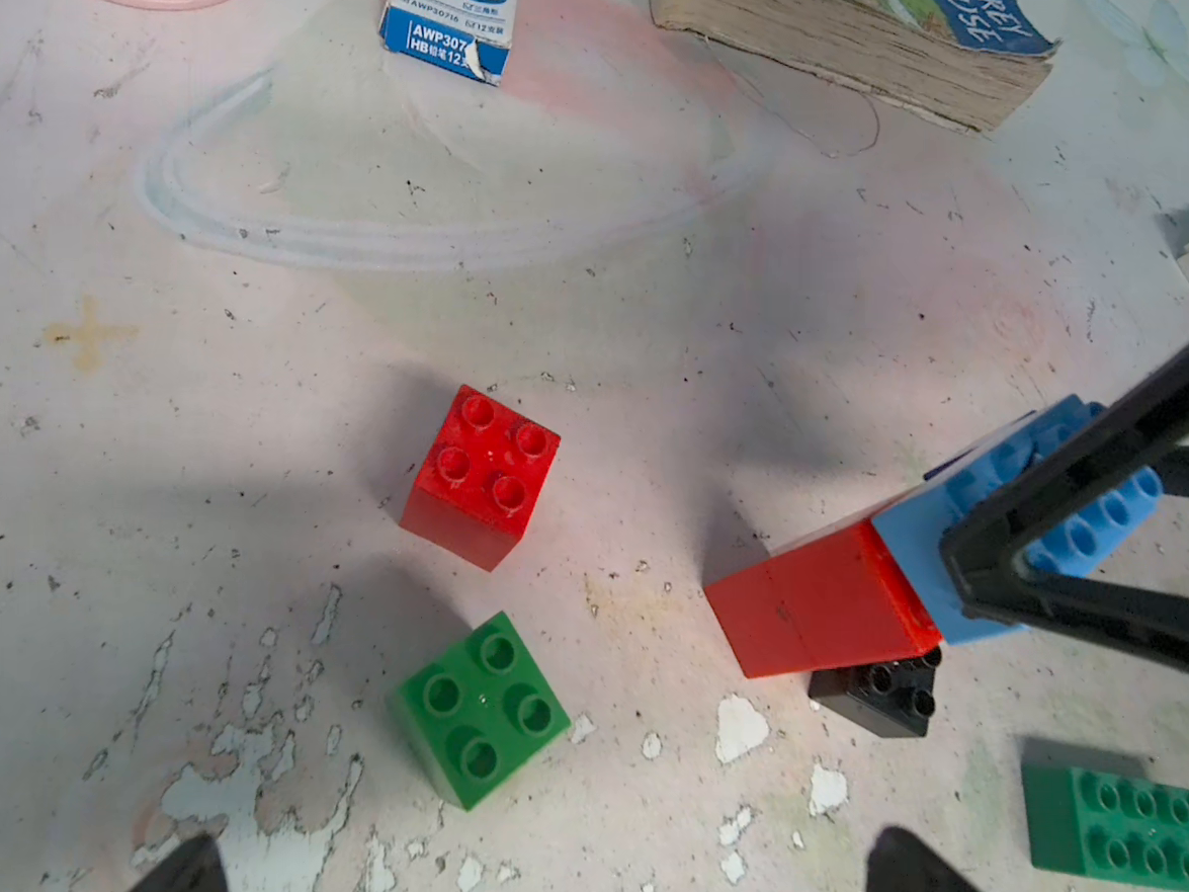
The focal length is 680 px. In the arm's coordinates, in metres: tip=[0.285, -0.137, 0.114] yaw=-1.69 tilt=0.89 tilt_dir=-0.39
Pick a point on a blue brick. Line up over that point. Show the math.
Blue brick: pixel (935, 506)
Spot straight below the gripper: (452, 804)
Error right in the picture ≈ 0.090 m
Error up in the picture ≈ 0.055 m
Picture right, in the arm's axes = (cos(yaw), sin(yaw)) = (cos(-1.69), sin(-1.69)) = (-0.119, -0.993)
Picture up, in the arm's axes = (-sin(yaw), cos(yaw)) = (0.993, -0.119)
Move = error right × picture right + error up × picture up = 0.090 × (-0.119, -0.993) + 0.055 × (0.993, -0.119) = (0.044, -0.096) m
Target = tip + move = (0.285, -0.137) + (0.044, -0.096) = (0.329, -0.233) m
Distance to move = √(0.044² + (-0.096)²) = 0.106 m
Lined up to begin with (within 0.02 m)? 0.106 ≥ 0.02, so no
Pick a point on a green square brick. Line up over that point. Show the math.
Green square brick: pixel (477, 705)
Spot straight below the gripper: (452, 804)
Error right in the picture ≈ 0.005 m
Error up in the picture ≈ 0.020 m
Picture right, in the arm's axes = (cos(yaw), sin(yaw)) = (cos(-1.69), sin(-1.69)) = (-0.119, -0.993)
Picture up, in the arm's axes = (-sin(yaw), cos(yaw)) = (0.993, -0.119)
Move = error right × picture right + error up × picture up = 0.005 × (-0.119, -0.993) + 0.020 × (0.993, -0.119) = (0.019, -0.007) m
Target = tip + move = (0.285, -0.137) + (0.019, -0.007) = (0.304, -0.144) m
Distance to move = √(0.019² + (-0.007)²) = 0.02025 m
Lined up to begin with (within 0.02 m)? 0.02025 ≥ 0.02, so no
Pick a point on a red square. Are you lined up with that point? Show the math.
Red square: pixel (483, 473)
Spot straight below the gripper: (452, 804)
Error right in the picture ≈ 0.004 m
Error up in the picture ≈ 0.075 m
Picture right, in the arm's axes = (cos(yaw), sin(yaw)) = (cos(-1.69), sin(-1.69)) = (-0.119, -0.993)
Picture up, in the arm's axes = (-sin(yaw), cos(yaw)) = (0.993, -0.119)
Move = error right × picture right + error up × picture up = 0.004 × (-0.119, -0.993) + 0.075 × (0.993, -0.119) = (0.074, -0.013) m
Target = tip + move = (0.285, -0.137) + (0.074, -0.013) = (0.359, -0.150) m
Distance to move = √(0.074² + (-0.013)²) = 0.075 m
Lined up (within 0.02 m)? 0.075 ≥ 0.02, so no
